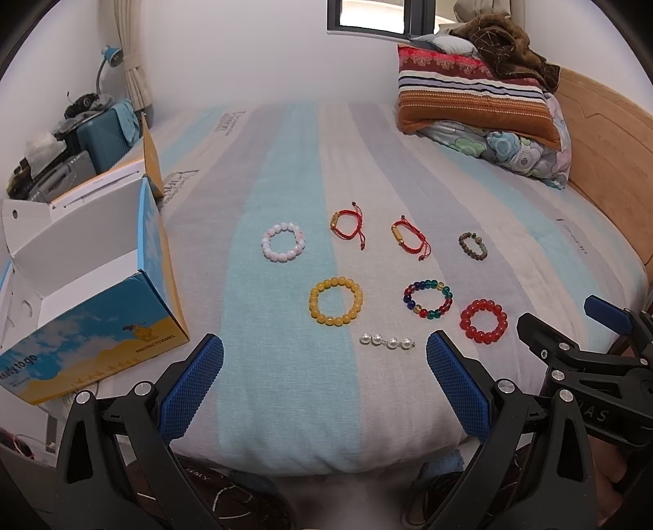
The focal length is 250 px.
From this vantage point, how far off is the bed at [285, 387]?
22.3 cm

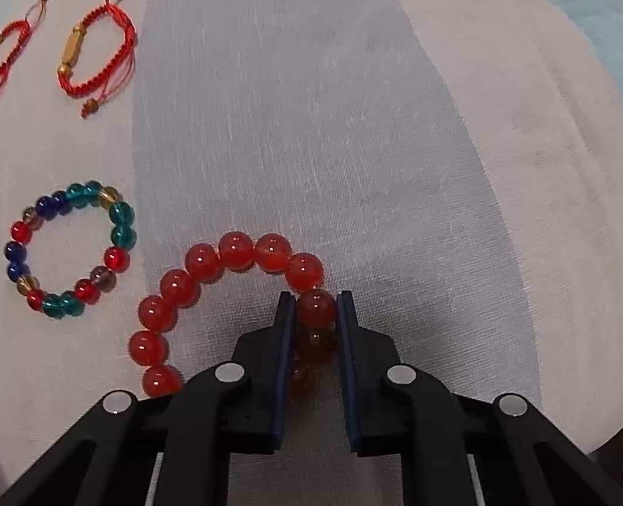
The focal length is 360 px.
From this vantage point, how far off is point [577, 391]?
12.1 cm

